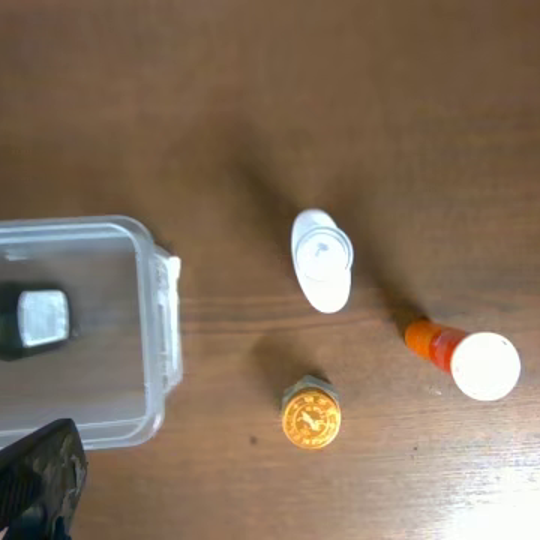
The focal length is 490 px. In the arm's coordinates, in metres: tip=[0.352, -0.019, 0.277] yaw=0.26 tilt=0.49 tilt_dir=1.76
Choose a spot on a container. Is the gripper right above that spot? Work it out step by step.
Container: pixel (99, 381)
Going straight down, the gripper lands at: (303, 333)
Gap right in the picture ≈ -0.157 m
Gap up in the picture ≈ -0.039 m
Picture right, in the arm's axes = (cos(yaw), sin(yaw)) = (cos(0.26), sin(0.26)) = (0.966, 0.257)
Picture up, in the arm's axes = (-sin(yaw), cos(yaw)) = (-0.257, 0.966)
Move = gap right × picture right + gap up × picture up = -0.157 × (0.966, 0.257) + (-0.039) × (-0.257, 0.966) = (-0.142, -0.078) m
Target = tip + move = (0.352, -0.019) + (-0.142, -0.078) = (0.210, -0.097) m
Length of the move = √((-0.142)² + (-0.078)²) = 0.162 m
Lined up (within 0.02 m)? 0.162 ≥ 0.02, so no
